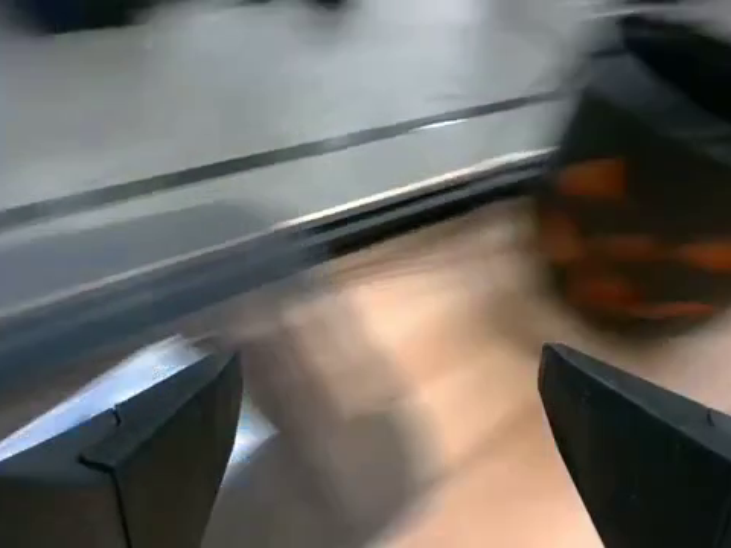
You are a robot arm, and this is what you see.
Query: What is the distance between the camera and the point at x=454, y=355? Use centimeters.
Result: 27.7
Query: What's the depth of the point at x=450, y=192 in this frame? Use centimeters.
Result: 35.5
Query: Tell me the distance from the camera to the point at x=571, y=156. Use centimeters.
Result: 25.4
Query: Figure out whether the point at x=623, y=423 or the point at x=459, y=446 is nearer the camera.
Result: point at x=623, y=423
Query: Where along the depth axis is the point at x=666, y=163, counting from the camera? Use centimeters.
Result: 21.5
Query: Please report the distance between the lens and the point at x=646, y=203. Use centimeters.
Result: 23.0
